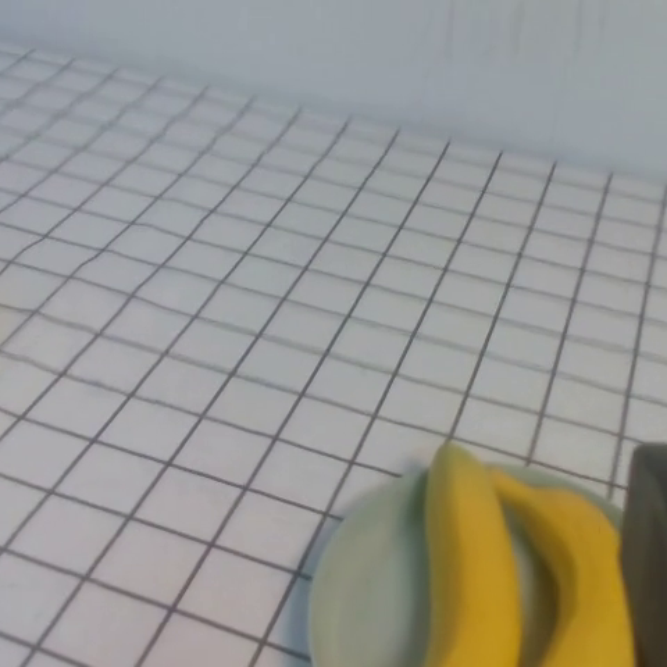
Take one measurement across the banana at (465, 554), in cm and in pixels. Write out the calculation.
True span ≈ 4.3 cm
Endpoints: (429, 554), (513, 556)
Span in the image = √((513 − 429)² + (556 − 554)²) = 84 px
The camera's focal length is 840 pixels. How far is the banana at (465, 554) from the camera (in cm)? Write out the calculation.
Depth = focal length × true span ÷ span in the image = 840 × 4.3 ÷ 84 = 43.0 cm
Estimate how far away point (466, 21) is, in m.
0.70
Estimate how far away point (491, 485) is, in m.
0.45
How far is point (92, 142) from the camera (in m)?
0.82
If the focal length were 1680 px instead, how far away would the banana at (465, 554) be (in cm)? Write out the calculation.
Depth = focal length × true span ÷ span in the image = 1680 × 4.3 ÷ 84 = 86.0 cm
